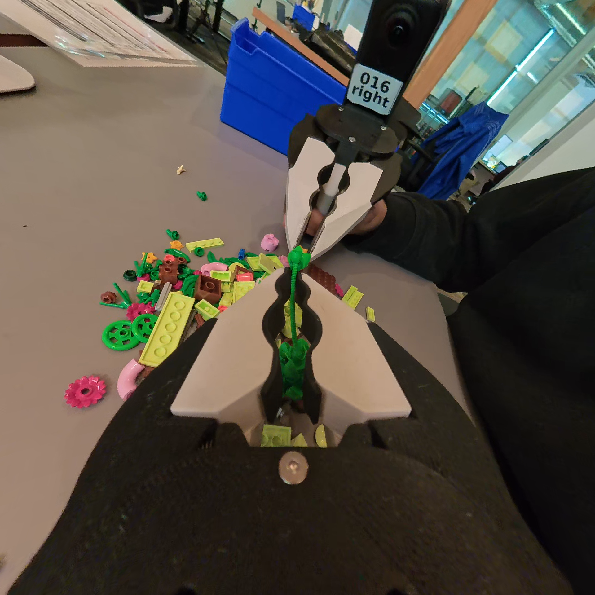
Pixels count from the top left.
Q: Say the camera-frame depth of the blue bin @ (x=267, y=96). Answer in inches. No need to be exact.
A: Around 14 in
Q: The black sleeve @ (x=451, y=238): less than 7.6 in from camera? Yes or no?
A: No
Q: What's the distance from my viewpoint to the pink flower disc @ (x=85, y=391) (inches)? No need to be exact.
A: Around 5 in
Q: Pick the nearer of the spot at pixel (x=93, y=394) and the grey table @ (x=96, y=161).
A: The spot at pixel (x=93, y=394)
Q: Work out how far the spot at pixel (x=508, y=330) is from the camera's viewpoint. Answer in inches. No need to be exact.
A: Around 11 in
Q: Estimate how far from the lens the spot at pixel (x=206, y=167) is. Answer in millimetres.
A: Around 292 mm
